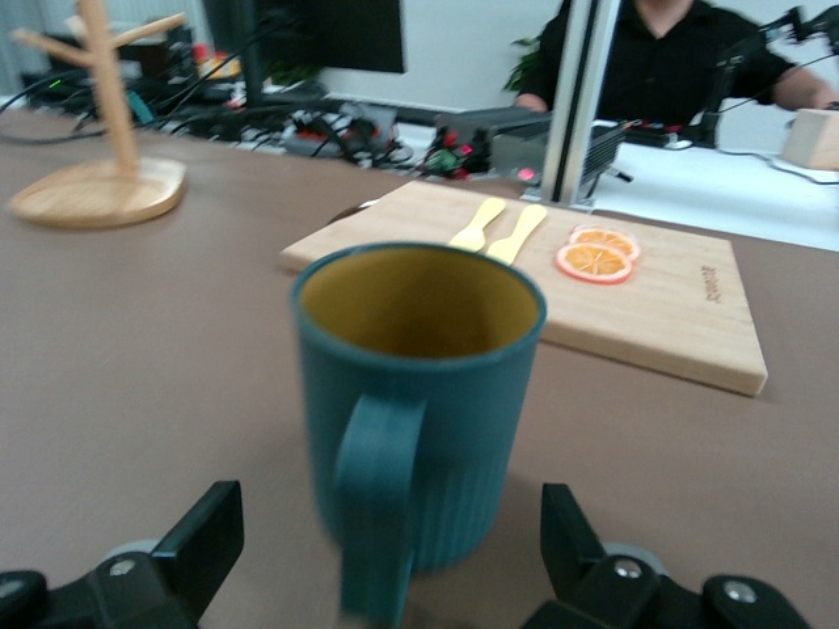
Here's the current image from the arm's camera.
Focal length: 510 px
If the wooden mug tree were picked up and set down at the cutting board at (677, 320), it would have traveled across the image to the right.
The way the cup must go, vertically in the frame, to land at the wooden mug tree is up.
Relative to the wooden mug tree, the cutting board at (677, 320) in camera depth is closer.
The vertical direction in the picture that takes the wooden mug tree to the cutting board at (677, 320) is down.
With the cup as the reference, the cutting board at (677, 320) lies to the right in the picture.
